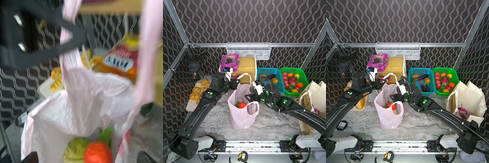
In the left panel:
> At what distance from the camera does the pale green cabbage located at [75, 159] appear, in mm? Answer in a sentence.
It's 280 mm away.
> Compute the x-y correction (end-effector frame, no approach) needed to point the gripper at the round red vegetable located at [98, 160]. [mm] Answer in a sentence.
Go 24 mm to the right and 120 mm down.
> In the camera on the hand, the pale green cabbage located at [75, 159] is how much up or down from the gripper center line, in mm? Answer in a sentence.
You need 177 mm down.
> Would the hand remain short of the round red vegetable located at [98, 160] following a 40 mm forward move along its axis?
yep
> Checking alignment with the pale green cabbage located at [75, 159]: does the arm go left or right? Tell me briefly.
left
